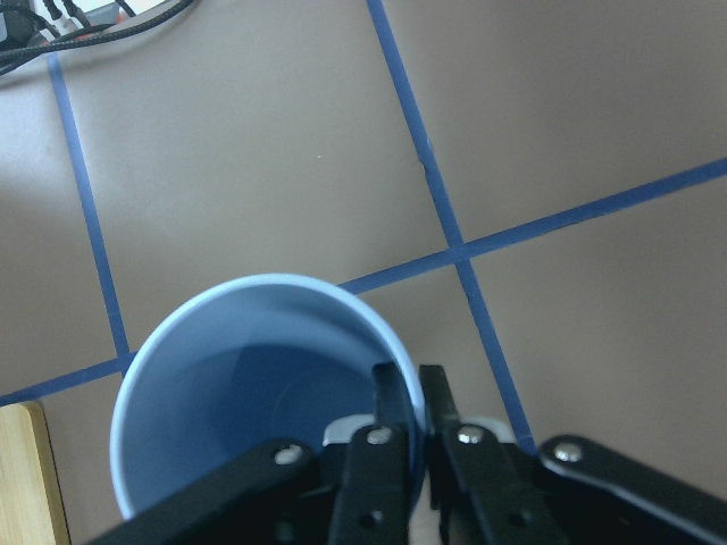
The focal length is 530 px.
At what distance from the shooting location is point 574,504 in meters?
0.10

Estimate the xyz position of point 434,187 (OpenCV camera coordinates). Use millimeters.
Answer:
(39, -53, 338)

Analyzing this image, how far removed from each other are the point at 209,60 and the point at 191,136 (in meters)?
0.06

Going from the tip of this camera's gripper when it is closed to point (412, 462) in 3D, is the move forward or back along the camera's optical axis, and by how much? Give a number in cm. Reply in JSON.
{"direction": "back", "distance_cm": 3.3}

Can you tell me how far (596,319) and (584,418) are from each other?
0.06 m

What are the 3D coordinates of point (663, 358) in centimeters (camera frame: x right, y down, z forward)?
(16.9, 5.1, 30.8)

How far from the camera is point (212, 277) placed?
35.9 cm

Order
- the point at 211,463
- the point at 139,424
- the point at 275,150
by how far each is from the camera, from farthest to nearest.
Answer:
1. the point at 275,150
2. the point at 211,463
3. the point at 139,424

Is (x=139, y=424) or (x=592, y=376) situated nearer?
(x=139, y=424)

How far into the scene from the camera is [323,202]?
350 mm

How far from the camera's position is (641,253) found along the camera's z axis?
31.4 cm

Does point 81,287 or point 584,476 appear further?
point 81,287

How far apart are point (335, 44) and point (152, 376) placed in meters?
0.27

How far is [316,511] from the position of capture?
0.08m

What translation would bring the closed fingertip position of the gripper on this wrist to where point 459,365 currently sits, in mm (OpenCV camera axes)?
(42, 19, 168)

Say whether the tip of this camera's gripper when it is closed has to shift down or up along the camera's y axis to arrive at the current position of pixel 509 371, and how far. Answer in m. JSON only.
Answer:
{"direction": "down", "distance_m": 0.023}

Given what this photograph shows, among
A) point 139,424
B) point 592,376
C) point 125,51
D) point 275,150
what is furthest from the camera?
point 125,51

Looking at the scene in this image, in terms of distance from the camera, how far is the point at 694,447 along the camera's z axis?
0.989 ft

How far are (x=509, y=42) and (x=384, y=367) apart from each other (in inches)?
10.52

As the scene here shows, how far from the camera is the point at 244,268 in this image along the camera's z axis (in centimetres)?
35.6

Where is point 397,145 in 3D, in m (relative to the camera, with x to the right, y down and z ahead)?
(0.016, -0.081, 0.344)

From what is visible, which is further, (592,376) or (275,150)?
(275,150)

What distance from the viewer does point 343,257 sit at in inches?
13.58

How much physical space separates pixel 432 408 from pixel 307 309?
5.9 centimetres

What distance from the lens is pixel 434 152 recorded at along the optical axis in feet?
1.11

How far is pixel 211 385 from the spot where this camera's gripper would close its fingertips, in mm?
72

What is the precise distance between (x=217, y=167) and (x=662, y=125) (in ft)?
0.93
